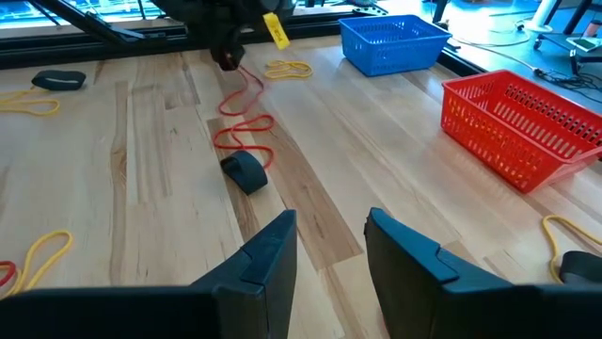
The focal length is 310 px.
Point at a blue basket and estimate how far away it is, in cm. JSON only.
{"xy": [393, 43], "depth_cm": 44.2}
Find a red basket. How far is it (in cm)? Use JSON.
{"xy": [555, 125], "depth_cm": 34.5}
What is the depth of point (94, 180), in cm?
28.9
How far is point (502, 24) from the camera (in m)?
3.51
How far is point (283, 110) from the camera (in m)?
0.40
